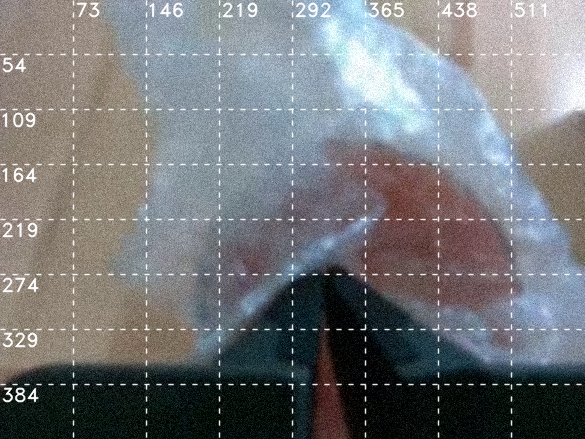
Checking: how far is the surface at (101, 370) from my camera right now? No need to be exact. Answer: 3 cm.
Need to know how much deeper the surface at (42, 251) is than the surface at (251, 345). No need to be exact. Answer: 13 cm.
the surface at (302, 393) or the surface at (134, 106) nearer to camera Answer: The surface at (302, 393).
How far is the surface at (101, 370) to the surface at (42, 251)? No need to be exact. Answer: 19 cm.
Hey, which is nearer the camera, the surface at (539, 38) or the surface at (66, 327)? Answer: The surface at (66, 327).
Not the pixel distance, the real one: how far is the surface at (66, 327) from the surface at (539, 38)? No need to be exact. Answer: 33 cm.
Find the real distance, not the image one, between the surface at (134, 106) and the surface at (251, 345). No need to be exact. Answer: 19 cm.
